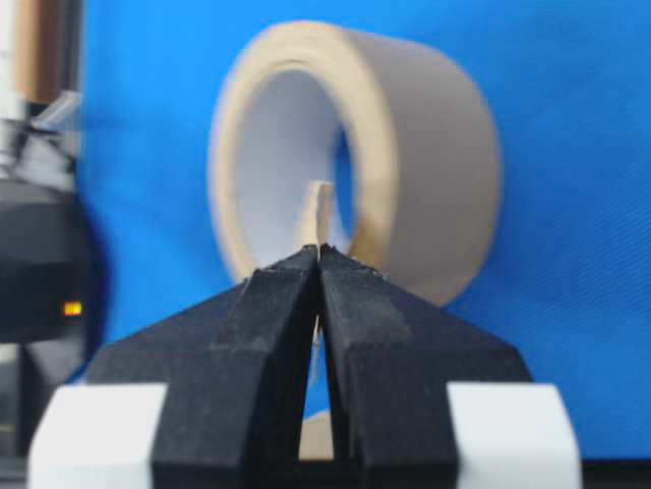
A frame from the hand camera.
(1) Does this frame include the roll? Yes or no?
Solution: Yes.
